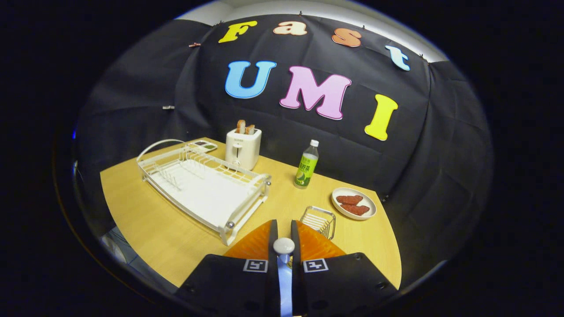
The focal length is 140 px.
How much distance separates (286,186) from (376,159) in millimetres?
589

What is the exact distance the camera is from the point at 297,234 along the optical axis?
10.9 cm

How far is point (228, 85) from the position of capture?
683 mm

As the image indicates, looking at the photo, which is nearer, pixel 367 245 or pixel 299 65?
pixel 367 245

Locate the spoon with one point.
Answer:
[283, 264]

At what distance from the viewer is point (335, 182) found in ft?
2.245

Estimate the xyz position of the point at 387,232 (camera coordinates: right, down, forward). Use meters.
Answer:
(0.370, 0.283, 0.367)

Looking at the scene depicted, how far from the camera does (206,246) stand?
0.735 feet

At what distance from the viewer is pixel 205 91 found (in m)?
0.718

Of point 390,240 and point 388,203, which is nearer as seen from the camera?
point 390,240

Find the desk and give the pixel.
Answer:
[150,229]

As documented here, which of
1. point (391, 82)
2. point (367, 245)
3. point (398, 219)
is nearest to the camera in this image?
point (367, 245)

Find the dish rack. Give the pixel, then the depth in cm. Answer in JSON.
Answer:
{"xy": [202, 189], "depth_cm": 39.7}

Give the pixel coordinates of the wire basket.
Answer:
[319,219]

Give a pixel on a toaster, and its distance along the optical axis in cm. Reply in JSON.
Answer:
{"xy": [243, 149], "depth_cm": 52.1}

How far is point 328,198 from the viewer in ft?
1.742

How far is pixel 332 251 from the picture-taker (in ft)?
0.256

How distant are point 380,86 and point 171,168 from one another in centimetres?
112.7

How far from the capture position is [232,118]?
771mm

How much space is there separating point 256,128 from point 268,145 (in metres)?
0.130

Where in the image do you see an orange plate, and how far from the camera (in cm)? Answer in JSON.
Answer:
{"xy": [255, 244], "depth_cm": 9.1}

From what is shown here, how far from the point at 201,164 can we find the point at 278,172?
0.342 meters

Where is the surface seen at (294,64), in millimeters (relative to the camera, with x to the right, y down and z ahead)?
(47, -611, 590)
